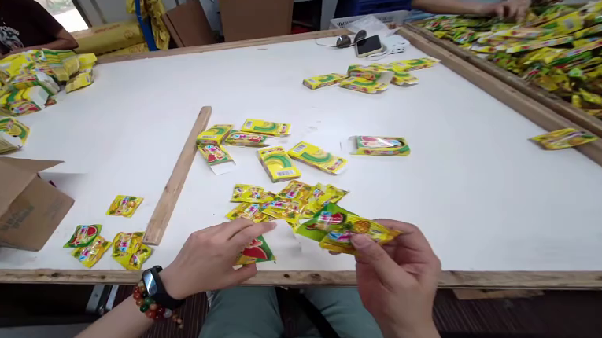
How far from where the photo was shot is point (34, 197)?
0.302 meters

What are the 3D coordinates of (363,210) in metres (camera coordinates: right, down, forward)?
(0.101, 0.096, 0.492)

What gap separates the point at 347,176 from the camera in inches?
21.15

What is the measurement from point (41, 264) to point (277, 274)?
406 millimetres

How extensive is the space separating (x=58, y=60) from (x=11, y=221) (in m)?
0.847

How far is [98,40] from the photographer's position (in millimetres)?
1519

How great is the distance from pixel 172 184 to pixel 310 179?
27.6cm

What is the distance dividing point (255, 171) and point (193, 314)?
360 millimetres

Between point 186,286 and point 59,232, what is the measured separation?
35.1cm

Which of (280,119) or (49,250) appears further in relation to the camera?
(280,119)

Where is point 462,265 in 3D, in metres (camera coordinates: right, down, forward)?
(0.220, 0.187, 0.452)

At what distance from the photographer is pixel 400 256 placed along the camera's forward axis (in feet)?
0.889

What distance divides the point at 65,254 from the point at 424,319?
508 millimetres

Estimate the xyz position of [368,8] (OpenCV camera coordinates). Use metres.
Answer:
(0.509, -1.758, 2.378)

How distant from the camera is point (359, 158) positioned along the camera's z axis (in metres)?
0.575

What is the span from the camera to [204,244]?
0.882 feet

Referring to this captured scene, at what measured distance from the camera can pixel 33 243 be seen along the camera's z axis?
1.002ft

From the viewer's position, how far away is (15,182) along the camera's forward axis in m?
0.274

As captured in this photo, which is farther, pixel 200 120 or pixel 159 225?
pixel 200 120

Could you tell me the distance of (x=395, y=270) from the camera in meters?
0.243

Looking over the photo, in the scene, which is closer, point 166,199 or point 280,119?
point 166,199
